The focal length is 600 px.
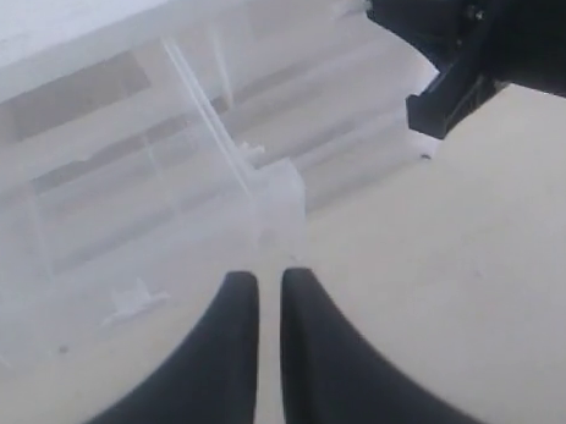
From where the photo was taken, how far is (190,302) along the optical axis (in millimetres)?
460

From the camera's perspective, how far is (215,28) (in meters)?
0.328

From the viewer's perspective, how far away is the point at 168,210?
42.4 centimetres

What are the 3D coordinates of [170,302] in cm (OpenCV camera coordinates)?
(-8.6, 6.9, 46.0)

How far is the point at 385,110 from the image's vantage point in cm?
46.7

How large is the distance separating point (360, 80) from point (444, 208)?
136 millimetres

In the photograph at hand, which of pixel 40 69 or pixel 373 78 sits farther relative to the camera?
pixel 373 78

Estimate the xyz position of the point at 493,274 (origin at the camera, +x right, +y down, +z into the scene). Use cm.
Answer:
(15.5, 4.6, 45.4)

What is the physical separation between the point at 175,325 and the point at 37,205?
0.460ft

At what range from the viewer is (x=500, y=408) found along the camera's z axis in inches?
15.63

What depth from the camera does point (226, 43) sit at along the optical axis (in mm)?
341

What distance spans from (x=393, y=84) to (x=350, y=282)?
0.500 ft

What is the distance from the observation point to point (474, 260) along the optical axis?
1.515ft

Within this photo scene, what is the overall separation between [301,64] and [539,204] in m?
0.235

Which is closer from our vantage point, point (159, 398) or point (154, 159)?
point (159, 398)

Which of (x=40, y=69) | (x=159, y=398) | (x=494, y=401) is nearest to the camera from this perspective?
(x=159, y=398)

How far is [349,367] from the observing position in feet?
0.271
